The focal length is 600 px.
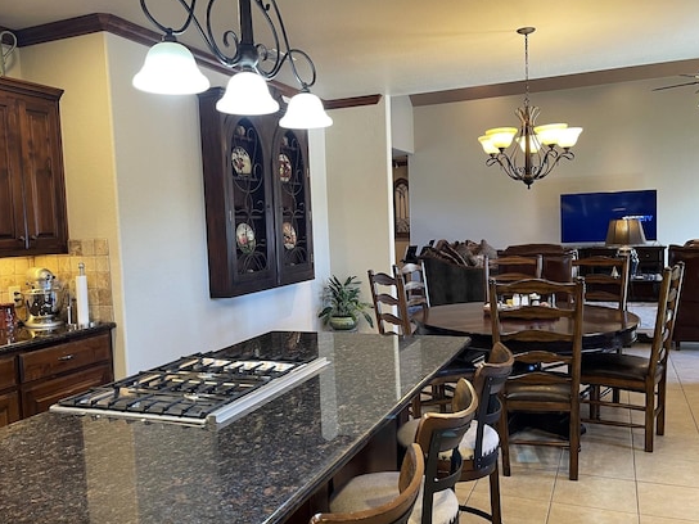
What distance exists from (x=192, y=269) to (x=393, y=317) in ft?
4.29

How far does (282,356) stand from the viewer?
2.22 metres

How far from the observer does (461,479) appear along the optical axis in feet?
6.11

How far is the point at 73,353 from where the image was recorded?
3002 millimetres

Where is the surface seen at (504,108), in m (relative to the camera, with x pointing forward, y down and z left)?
(9.72, -2.49, -2.52)

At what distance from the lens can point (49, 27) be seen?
3.23 meters

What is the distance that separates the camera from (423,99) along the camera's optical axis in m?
10.1

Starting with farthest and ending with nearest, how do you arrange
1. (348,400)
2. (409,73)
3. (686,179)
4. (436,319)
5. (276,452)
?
(686,179)
(409,73)
(436,319)
(348,400)
(276,452)

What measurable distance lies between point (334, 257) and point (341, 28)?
8.25ft

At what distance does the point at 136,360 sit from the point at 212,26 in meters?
1.93

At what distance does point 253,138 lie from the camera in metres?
4.18

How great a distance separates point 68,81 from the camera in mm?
3261

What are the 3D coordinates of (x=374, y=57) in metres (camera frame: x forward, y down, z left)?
(4.17, -1.43, -0.17)

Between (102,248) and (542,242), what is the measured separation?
7768 millimetres

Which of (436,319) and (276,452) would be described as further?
(436,319)

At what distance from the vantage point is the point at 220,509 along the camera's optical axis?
3.51 ft

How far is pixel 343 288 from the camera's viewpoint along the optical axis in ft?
18.0

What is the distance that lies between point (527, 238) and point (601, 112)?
223 centimetres

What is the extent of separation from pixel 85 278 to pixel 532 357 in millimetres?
2376

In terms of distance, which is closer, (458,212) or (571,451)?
(571,451)

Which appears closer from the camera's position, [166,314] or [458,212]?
[166,314]

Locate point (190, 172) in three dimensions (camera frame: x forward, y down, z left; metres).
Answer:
(3.78, -0.56, 1.00)

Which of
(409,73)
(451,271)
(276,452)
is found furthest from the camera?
(451,271)
